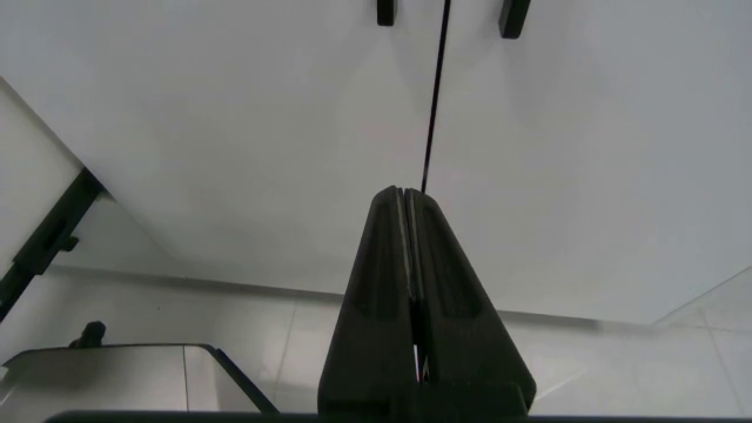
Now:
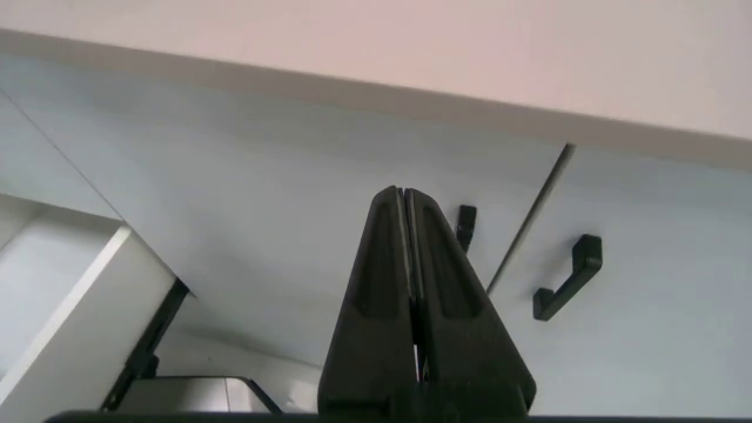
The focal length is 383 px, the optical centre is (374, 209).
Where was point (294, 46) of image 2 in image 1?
out of view
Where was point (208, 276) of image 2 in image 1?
[114, 149]
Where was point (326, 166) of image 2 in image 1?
out of view
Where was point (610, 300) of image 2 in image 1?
[616, 16]
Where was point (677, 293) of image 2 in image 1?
out of view
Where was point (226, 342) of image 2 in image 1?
[176, 288]
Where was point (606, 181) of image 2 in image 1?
out of view
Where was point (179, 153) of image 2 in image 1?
out of view
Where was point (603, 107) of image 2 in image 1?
out of view
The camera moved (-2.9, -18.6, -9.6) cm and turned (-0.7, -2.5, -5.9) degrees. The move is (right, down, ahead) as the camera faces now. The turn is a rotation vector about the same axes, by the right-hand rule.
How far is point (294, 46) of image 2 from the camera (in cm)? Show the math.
Match in image 1: out of view, so can't triangulate
Depth ≈ 17.9 cm
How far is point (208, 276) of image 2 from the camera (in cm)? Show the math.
Match in image 1: (114, 149)
Lens distortion: small
Without the rotation = (114, 149) rotated by (0.7, 2.5, 5.9) degrees = (145, 121)
Disparity in y = 121 - 276 = -155 px
Pixels from centre = 121 - 209 = -88 px
Depth = (focal length × move down - pixels from centre × move ahead) / disparity = (383 × (-18.6) - (-88) × (-9.6)) / (-155) = (-7123.8 - 844.8) / (-155) = -7968.6 / (-155) = 51.4 cm
